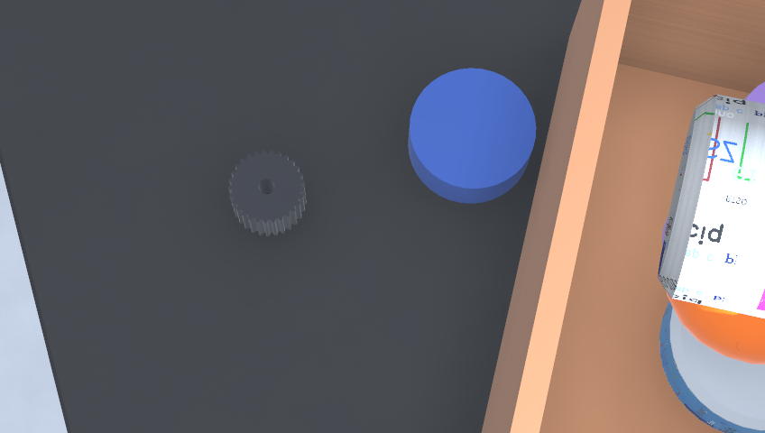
Q: Can you tell how far the cylinder at [471, 135] is from the camera (inches)?
A: 29.9 inches
Q: Estimate the camera's range to the point at [662, 67]. Measure in inches.
A: 30.9 inches
Q: does the gear at [263, 181] exceed 20 inches in distance from the camera
(Y/N)
A: Y
Q: If I'm looking through this camera, how far away is the point at [616, 399] (inches)?
A: 29.5 inches
